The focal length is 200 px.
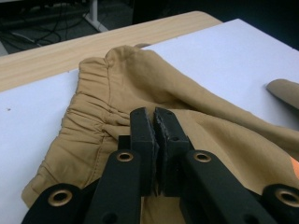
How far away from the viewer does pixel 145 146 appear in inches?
3.13

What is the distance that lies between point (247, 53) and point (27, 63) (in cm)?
35.3

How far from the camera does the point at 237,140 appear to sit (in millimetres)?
176

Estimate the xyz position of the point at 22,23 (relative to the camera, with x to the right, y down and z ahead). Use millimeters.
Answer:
(-964, -674, 1461)

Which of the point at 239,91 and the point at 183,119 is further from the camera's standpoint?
the point at 239,91

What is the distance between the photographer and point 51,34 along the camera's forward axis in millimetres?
1449

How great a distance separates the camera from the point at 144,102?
0.739 feet

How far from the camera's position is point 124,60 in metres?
0.249

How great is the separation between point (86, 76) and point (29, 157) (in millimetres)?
108

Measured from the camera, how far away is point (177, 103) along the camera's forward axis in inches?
8.81

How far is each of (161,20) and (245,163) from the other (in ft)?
1.175

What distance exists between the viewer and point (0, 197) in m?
0.145

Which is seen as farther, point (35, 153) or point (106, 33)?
point (106, 33)

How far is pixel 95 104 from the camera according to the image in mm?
205

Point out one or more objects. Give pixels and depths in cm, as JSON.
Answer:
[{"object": "gathered waistband", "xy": [89, 121], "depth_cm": 18.7}]

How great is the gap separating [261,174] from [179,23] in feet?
1.200

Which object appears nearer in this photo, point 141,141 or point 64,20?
point 141,141

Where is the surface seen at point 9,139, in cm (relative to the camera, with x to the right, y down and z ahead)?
(-12.9, 2.5, 17.6)
